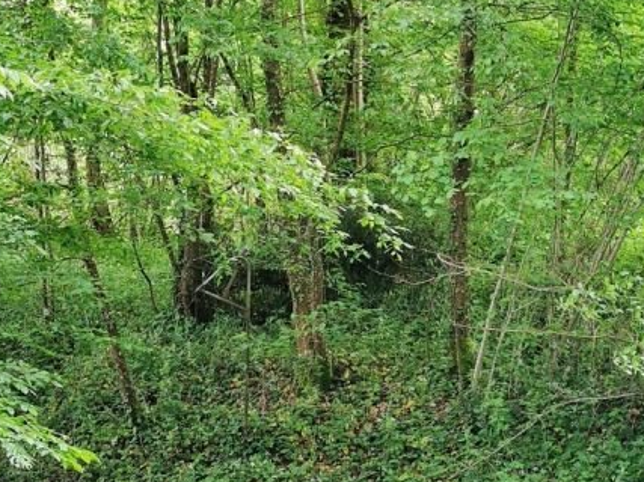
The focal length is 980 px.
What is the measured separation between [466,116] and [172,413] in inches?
156

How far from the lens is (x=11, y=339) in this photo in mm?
7826

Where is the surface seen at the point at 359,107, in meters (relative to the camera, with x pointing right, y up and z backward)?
(0.34, 1.23, -9.12)

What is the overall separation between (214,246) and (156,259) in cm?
94

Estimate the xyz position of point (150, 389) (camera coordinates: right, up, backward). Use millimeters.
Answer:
(-1750, -1511, -9830)

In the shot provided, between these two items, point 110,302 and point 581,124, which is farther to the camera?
point 110,302

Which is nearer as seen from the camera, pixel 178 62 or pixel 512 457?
pixel 512 457

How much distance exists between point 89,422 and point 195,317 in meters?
1.89

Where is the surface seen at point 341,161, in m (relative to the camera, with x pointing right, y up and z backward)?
(0.17, 0.72, -9.04)

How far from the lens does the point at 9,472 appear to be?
903cm

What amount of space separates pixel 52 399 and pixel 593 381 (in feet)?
17.5

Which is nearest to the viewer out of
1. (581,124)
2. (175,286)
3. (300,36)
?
(581,124)

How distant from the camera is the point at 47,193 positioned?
22.4ft

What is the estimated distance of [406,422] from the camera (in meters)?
8.47

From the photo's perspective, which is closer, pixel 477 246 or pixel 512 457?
pixel 512 457

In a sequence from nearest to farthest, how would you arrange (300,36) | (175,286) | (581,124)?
(581,124)
(300,36)
(175,286)

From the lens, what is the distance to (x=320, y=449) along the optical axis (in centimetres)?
859

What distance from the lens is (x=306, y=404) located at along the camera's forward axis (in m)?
9.12

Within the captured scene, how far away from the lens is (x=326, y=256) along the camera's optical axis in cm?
997

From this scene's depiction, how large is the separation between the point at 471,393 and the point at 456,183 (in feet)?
5.90

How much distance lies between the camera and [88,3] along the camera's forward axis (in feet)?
25.7

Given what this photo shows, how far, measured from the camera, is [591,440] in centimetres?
734

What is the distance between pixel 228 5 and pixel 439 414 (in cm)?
451
